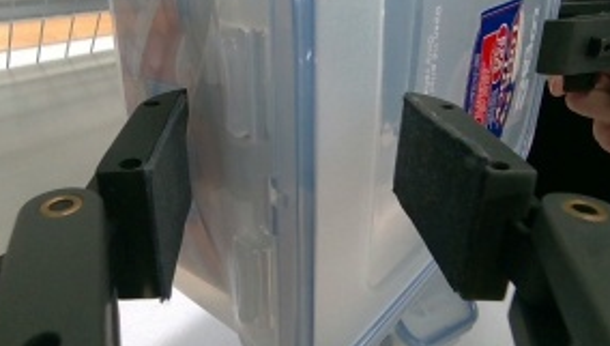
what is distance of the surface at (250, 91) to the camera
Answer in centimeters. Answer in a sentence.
It's roughly 9.8 cm from the lens.
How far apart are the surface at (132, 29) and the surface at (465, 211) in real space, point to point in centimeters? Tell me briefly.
approx 10.7 cm
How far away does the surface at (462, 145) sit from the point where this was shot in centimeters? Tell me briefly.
Depth: 9.1 cm.
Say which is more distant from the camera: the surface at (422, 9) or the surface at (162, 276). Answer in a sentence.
The surface at (422, 9) is deeper.
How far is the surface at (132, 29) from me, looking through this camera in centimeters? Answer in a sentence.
Its depth is about 13.5 cm.
